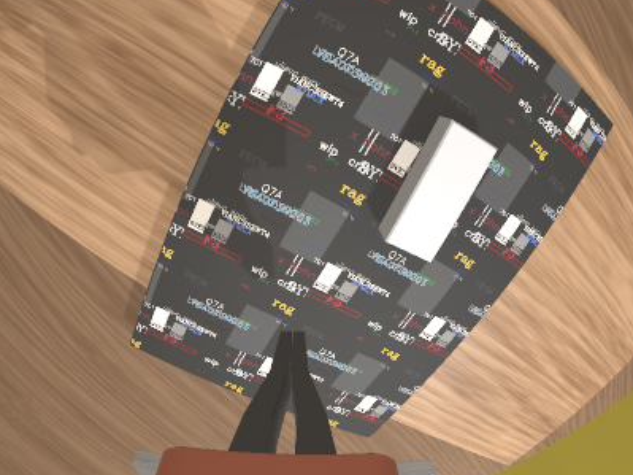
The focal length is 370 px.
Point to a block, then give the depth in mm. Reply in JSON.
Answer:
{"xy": [437, 189], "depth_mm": 148}

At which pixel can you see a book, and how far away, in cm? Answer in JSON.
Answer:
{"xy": [343, 169], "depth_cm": 16.2}

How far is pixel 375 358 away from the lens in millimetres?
203

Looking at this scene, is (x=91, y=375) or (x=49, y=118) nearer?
(x=49, y=118)

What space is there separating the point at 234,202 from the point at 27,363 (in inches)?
9.23

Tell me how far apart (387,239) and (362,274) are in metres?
0.03

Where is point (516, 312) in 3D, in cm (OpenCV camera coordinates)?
(12.8, 4.6, 21.2)

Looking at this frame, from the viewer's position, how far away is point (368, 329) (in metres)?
0.20

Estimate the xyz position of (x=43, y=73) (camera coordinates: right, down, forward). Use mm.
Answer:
(-145, -90, 150)

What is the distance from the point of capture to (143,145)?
0.17 meters

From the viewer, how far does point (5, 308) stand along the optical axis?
0.678 ft

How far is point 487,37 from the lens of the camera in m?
0.14

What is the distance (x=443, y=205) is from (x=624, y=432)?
53.6 cm

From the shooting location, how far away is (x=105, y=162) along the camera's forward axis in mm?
171

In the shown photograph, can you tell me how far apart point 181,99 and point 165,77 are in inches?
0.55

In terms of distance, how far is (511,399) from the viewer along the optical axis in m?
0.24

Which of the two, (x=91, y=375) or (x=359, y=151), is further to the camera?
(x=91, y=375)

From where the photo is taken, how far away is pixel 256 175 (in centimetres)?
16.2
